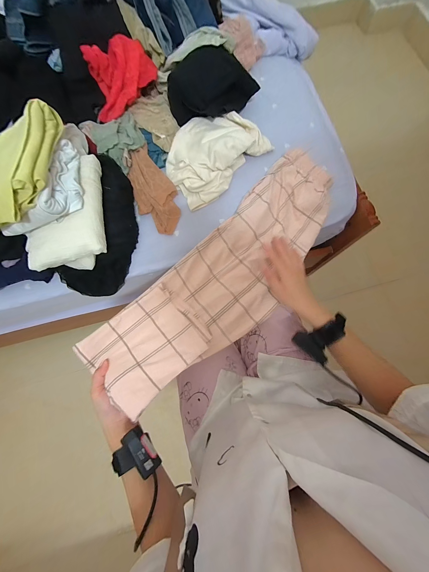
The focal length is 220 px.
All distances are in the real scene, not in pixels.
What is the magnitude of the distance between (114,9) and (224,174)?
1.363ft

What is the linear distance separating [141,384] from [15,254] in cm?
36.8

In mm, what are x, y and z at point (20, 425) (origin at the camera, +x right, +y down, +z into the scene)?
(-839, 605, 946)

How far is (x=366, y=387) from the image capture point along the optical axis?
38.8 cm

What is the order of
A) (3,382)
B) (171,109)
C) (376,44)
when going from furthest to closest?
(376,44) > (3,382) > (171,109)

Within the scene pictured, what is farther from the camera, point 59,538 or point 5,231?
point 59,538

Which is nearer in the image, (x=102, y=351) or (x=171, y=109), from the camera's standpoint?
(x=102, y=351)

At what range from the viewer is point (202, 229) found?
536 mm

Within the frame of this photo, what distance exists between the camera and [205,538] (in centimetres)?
19.8

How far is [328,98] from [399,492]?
223.2 centimetres

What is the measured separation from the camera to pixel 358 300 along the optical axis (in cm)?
112.5

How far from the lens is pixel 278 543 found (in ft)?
0.519

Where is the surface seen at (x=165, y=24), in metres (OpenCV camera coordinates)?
(-0.112, -0.595, 0.498)

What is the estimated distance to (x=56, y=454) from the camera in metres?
0.994

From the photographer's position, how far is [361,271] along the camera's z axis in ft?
3.641

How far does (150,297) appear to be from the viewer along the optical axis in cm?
45.1

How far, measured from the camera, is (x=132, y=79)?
49.9 cm

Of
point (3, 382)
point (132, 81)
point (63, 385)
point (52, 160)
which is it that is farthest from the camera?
point (63, 385)

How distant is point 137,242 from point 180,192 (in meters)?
0.166

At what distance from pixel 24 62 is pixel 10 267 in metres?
0.510

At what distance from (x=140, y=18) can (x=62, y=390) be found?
1.366 meters

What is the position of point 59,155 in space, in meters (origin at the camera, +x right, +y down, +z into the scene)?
(-0.276, -0.232, 0.389)

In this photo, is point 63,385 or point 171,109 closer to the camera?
point 171,109
